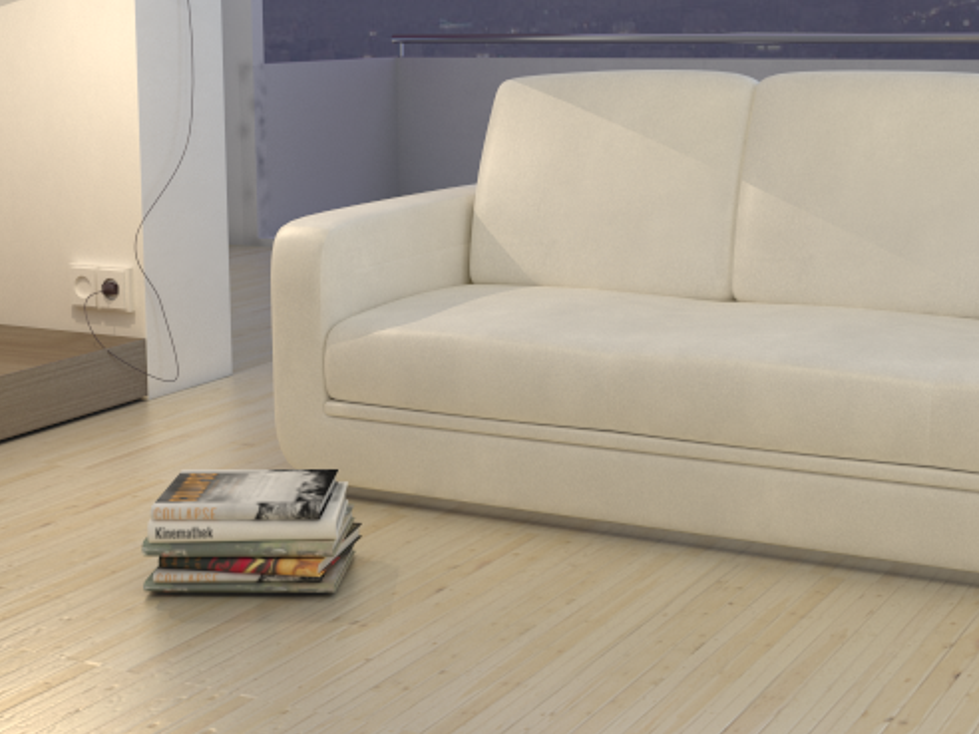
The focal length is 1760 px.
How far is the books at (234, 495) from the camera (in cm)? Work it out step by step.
Edges: (157, 497), (332, 497)
Actual size ~ 30.8 cm
Size in pixels = 332 - 157 = 175 px
Distance from the camera = focal length * actual size / size in pixels = 1760 * 30.8 / 175 = 309.8 cm
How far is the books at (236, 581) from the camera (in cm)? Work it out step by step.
Edges: (144, 589), (353, 563)
Actual size ~ 37.4 cm
Size in pixels = sqrt((353 - 144)**2 + (589 - 563)**2) = 211 px
Distance from the camera = focal length * actual size / size in pixels = 1760 * 37.4 / 211 = 312.0 cm
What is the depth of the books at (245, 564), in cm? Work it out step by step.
Edges: (155, 570), (358, 541)
Actual size ~ 36.3 cm
Size in pixels = sqrt((358 - 155)**2 + (570 - 541)**2) = 205 px
Distance from the camera = focal length * actual size / size in pixels = 1760 * 36.3 / 205 = 311.6 cm
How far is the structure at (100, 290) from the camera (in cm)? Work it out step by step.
Edges: (72, 289), (140, 289)
Actual size ~ 17.6 cm
Size in pixels = 140 - 72 = 68 px
Distance from the camera = focal length * actual size / size in pixels = 1760 * 17.6 / 68 = 455.5 cm
